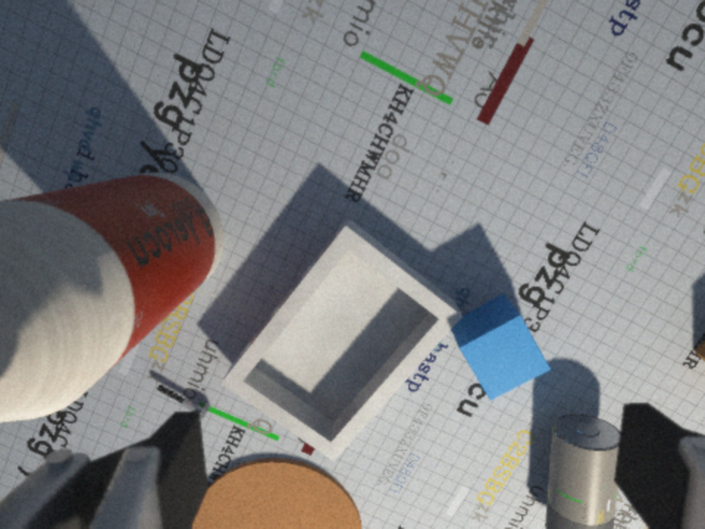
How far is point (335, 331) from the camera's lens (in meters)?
0.265

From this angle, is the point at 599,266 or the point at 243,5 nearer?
the point at 243,5

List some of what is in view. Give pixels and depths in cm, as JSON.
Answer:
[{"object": "bolt", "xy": [184, 401], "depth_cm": 27.3}, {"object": "cube", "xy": [498, 347], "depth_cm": 23.4}, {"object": "battery", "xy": [582, 473], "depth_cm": 24.9}, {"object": "bottle", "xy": [40, 296], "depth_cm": 12.9}, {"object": "tray", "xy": [341, 341], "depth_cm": 26.6}]

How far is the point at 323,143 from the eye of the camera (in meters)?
0.245

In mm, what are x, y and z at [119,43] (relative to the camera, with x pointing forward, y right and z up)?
(237, -104, 99)

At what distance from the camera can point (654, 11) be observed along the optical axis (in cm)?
22.6

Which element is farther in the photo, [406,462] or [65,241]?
[406,462]

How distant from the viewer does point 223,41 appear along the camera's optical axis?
9.26 inches

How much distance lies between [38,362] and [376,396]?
6.19 inches

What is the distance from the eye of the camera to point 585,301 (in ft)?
0.853

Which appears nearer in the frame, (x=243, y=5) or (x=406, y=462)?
(x=243, y=5)

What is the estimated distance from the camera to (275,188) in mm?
251

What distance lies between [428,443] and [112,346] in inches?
7.37

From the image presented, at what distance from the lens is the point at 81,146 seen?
0.249 meters

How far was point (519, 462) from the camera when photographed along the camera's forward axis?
28.4 centimetres

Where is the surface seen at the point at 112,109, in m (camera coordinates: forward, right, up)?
(0.244, -0.110, 0.071)

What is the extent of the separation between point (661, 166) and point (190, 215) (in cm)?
21.6

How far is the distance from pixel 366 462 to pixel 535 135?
19.1 cm
